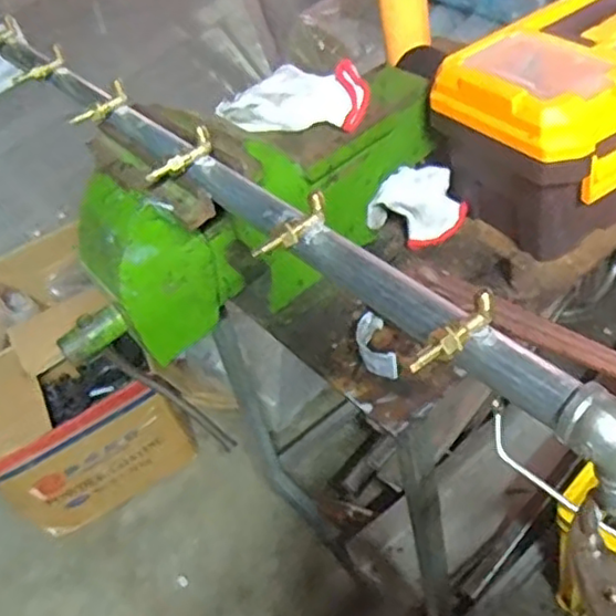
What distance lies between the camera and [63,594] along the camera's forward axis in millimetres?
1427

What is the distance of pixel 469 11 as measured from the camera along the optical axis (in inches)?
65.15

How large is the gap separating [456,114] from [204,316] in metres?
0.336

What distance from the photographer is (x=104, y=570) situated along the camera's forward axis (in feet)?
4.705

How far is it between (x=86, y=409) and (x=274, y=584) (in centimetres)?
49.8

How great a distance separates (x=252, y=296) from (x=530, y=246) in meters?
0.319

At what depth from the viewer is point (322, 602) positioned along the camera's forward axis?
1268mm

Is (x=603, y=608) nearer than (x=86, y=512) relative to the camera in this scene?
Yes

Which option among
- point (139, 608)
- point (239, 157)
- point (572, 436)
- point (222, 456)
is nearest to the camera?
point (572, 436)

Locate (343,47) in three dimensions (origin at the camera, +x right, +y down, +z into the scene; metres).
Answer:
(0.082, -0.601, 1.630)

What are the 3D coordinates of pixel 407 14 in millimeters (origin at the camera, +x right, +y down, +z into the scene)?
(144, -423, 1015)

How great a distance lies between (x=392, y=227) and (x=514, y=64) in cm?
23.1

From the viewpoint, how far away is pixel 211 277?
0.719 meters

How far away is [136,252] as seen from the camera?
25.72 inches

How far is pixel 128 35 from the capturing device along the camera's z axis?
1.980 m

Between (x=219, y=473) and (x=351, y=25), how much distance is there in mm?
1066

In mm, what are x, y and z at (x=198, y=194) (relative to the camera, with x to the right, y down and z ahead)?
(-94, -98, 616)

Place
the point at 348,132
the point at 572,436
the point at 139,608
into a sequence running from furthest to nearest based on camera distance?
the point at 139,608 > the point at 348,132 > the point at 572,436

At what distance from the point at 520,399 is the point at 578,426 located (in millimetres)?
37

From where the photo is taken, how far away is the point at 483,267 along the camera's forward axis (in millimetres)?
806

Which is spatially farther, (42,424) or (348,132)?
(42,424)

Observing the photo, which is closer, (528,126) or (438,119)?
(528,126)

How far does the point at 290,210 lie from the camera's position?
54.8 cm
